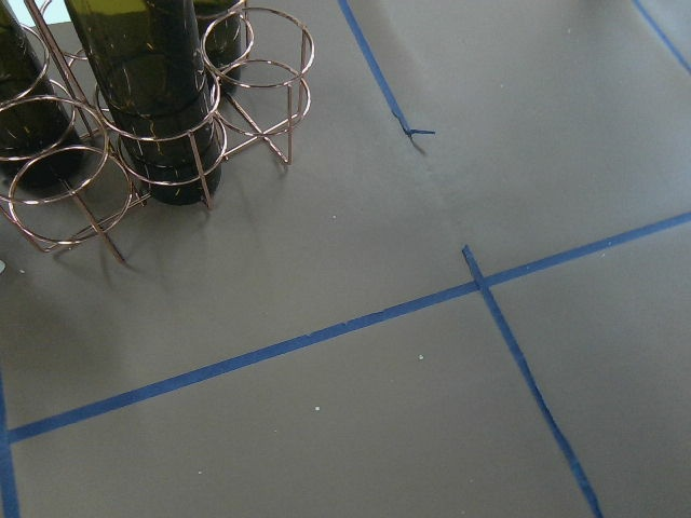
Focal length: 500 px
nearest pick (the spot at <344, 259>, the spot at <280, 466>)	the spot at <280, 466>
the spot at <366, 334> distance to camera	42.6 centimeters
the spot at <209, 255> z distance from camera	43.6 centimeters
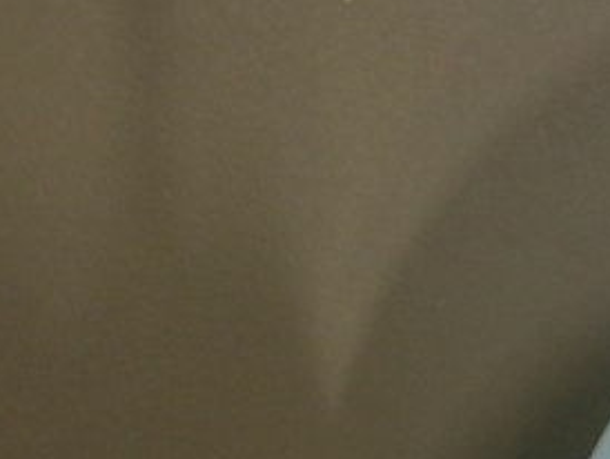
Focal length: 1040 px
the spot at <61, 288> distance to camera	14.2 centimeters
the spot at <45, 375> z distance from camera	14.3 centimeters
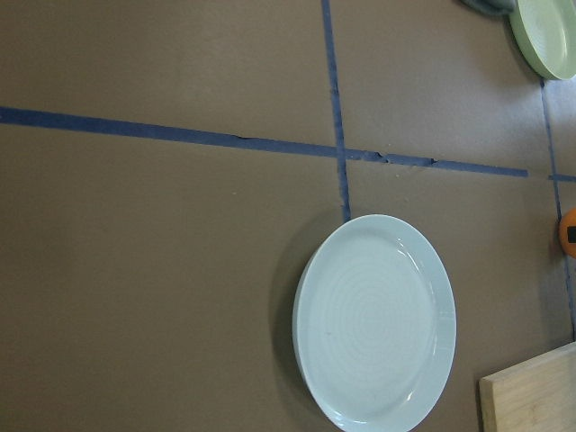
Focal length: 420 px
the spot at <495, 184> distance to camera	51.0 centimeters
the spot at <497, 392> z distance from camera	43.7 centimeters
